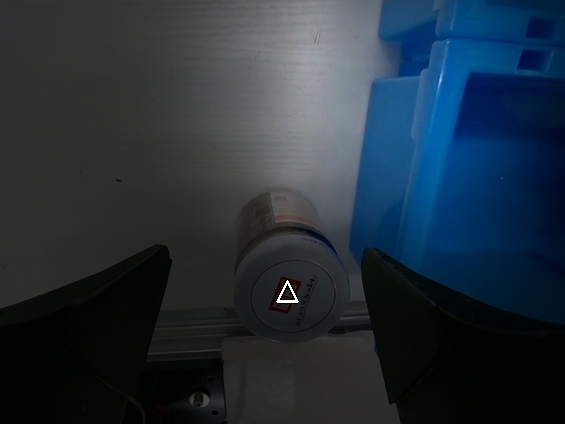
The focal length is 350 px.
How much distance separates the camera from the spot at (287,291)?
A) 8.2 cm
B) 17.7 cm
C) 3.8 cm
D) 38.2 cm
B) 17.7 cm
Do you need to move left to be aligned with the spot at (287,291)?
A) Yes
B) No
B) No
